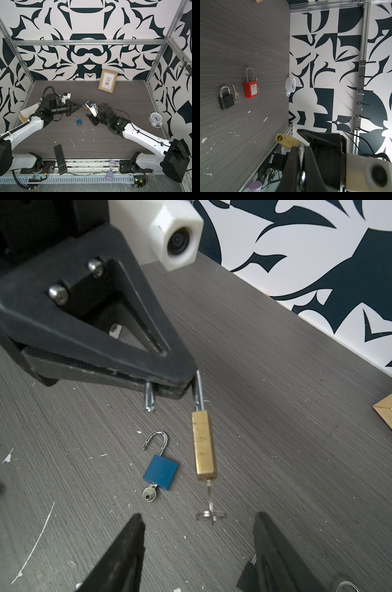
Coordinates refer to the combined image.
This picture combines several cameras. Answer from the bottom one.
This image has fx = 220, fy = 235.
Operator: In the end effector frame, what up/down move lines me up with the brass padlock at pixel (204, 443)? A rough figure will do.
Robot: 0.03 m up in the wrist view.
